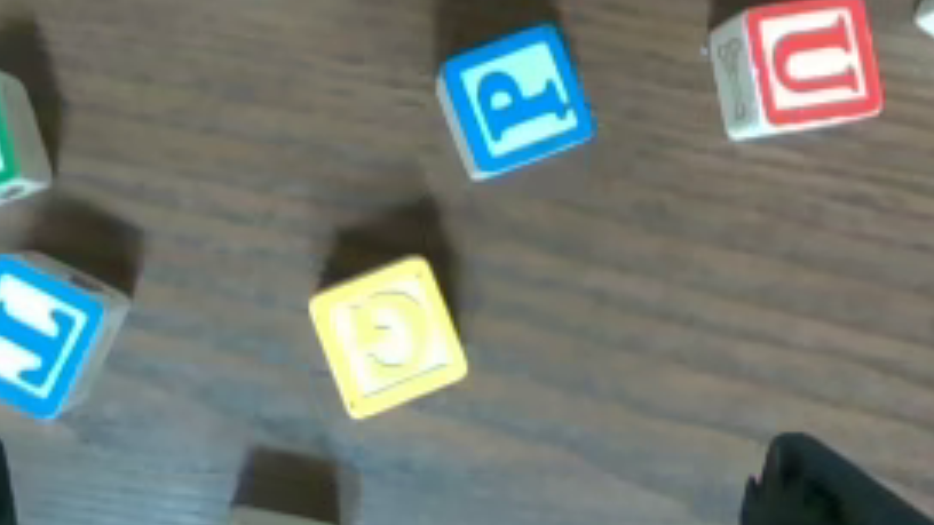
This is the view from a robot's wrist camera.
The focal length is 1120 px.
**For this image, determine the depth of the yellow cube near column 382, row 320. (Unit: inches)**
10.3in.

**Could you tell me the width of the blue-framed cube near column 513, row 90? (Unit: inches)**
1.3in.

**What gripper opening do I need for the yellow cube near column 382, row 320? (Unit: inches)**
1.2in.

